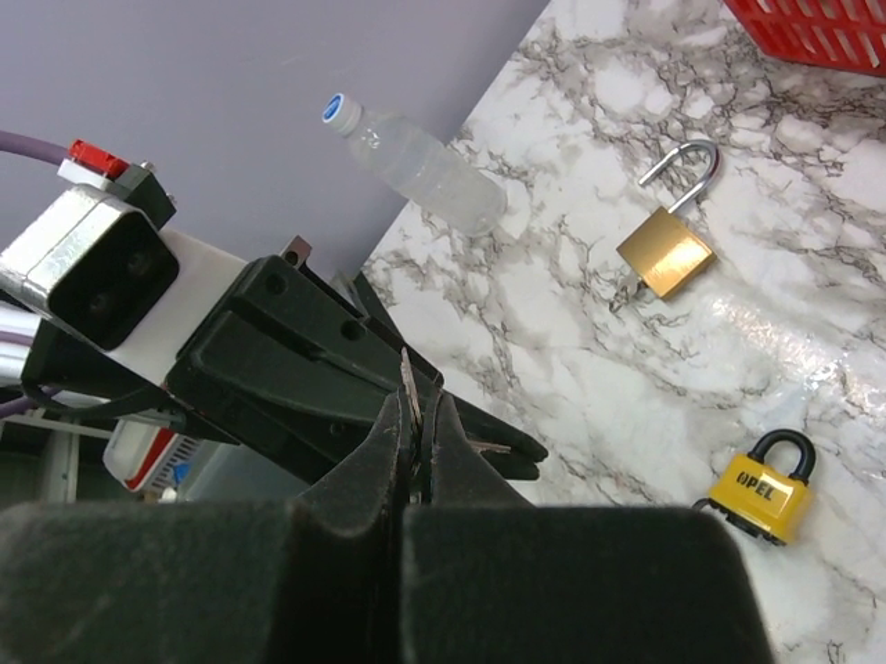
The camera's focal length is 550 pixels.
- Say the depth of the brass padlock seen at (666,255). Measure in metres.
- Roughly 0.421 metres
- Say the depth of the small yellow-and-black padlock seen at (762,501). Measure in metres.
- Roughly 0.312 metres
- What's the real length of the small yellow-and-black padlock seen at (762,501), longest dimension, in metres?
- Roughly 0.067 metres
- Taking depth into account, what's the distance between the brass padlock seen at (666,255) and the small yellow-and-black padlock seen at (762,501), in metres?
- Roughly 0.193 metres
